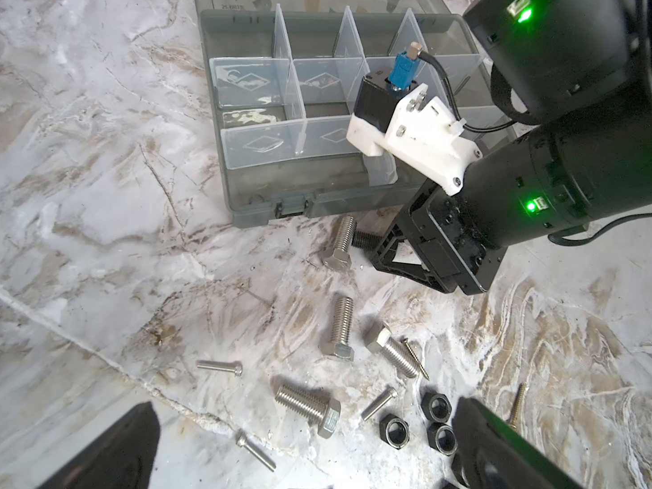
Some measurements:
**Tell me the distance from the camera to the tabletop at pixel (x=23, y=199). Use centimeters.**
About 24.0 centimetres

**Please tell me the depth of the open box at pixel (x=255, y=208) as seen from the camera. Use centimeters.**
About 23.7 centimetres

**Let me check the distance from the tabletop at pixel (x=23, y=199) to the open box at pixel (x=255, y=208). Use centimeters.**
About 19.9 centimetres

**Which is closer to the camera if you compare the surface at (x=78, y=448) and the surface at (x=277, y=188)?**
The surface at (x=78, y=448)

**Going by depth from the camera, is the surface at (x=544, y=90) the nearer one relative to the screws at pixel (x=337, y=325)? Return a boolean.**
True

